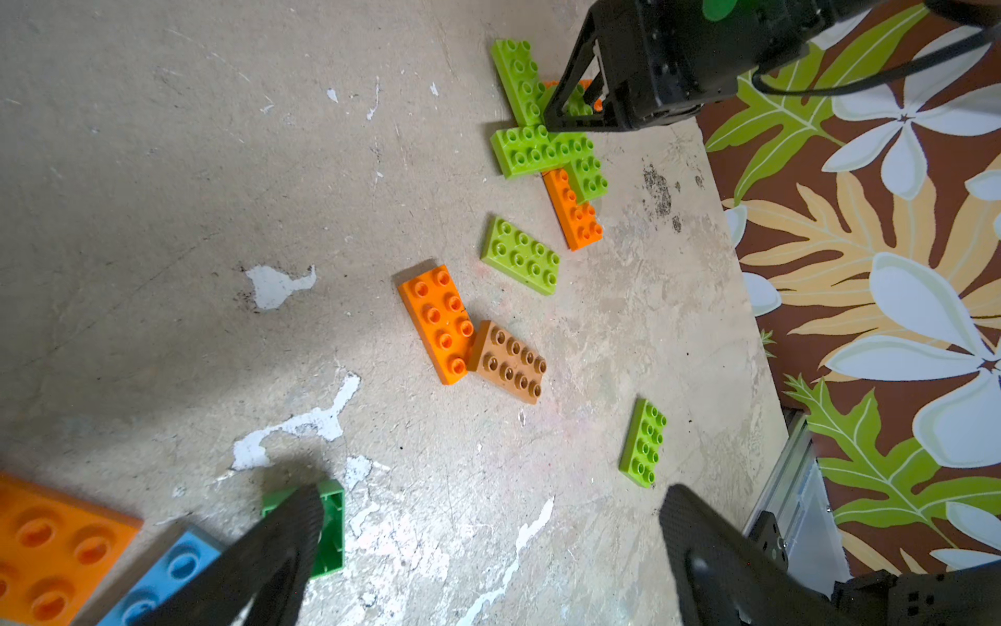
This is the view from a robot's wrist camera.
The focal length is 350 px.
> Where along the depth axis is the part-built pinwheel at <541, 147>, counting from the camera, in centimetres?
27.0 cm
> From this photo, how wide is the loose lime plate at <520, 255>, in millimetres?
32 mm
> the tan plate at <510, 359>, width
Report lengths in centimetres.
3.2 cm
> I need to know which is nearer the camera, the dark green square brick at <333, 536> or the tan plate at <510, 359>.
the dark green square brick
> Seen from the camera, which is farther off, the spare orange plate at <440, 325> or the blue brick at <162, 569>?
the spare orange plate
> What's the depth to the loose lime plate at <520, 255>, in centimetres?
25.1 cm
